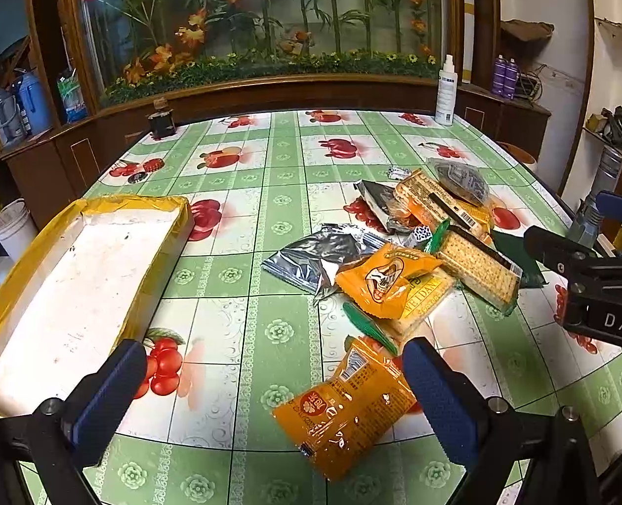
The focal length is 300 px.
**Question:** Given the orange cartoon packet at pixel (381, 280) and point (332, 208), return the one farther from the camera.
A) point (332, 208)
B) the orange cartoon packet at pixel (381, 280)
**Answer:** A) point (332, 208)

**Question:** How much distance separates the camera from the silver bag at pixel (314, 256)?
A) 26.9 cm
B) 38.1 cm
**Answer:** A) 26.9 cm

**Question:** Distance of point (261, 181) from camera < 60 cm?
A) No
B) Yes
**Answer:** B) Yes

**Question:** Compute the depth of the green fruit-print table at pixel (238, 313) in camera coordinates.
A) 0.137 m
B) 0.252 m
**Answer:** B) 0.252 m

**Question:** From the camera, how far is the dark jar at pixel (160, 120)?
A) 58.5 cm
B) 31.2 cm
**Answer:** A) 58.5 cm

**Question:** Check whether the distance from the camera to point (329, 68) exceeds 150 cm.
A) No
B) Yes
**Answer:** A) No

